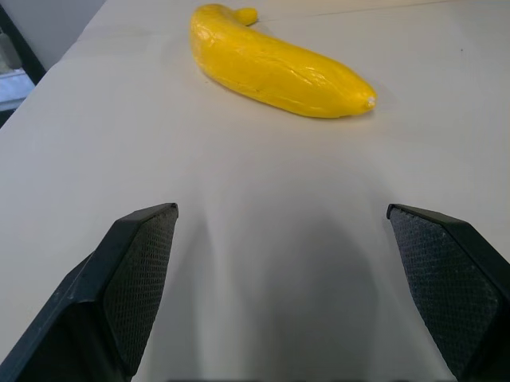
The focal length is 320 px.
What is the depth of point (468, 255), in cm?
6.5
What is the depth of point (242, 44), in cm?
17.0
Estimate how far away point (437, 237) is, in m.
0.075
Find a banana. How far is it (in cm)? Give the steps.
Position in the image: (260, 67)
Edges: (258, 100), (293, 45)
Apparent size = sqrt((293 - 258)**2 + (100 - 45)**2) = 65 px
Real size ~ 3.3 cm
Distance = focal length * real size / apparent size = 320 * 3.3 / 65 = 16.2 cm
